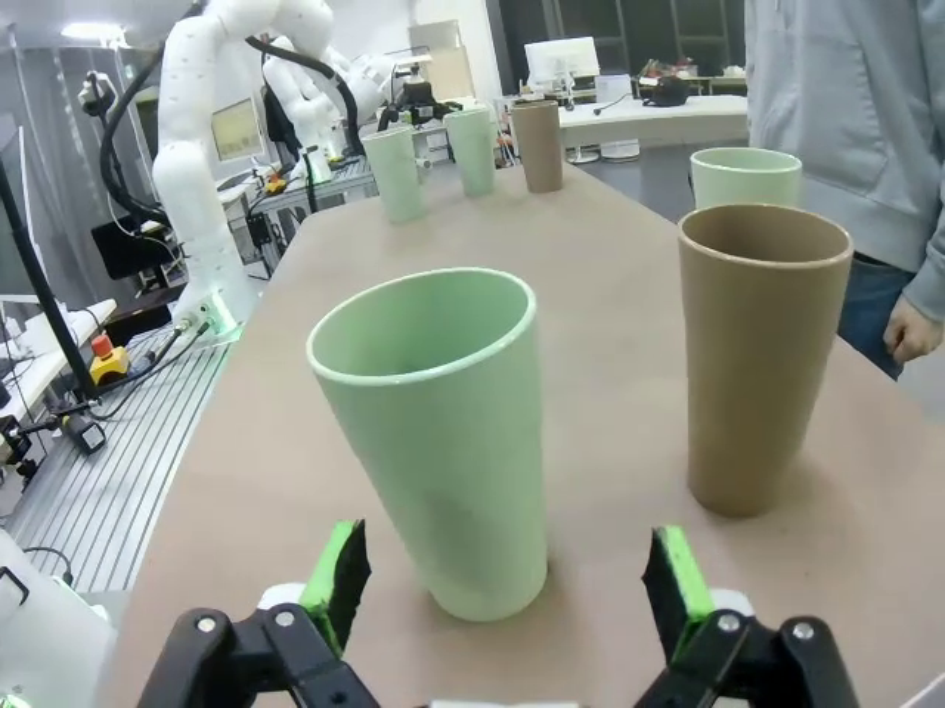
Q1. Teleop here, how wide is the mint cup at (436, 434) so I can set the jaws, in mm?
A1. 74

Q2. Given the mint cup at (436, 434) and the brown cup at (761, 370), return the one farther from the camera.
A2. brown cup

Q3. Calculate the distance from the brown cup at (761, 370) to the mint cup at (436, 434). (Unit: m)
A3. 0.149

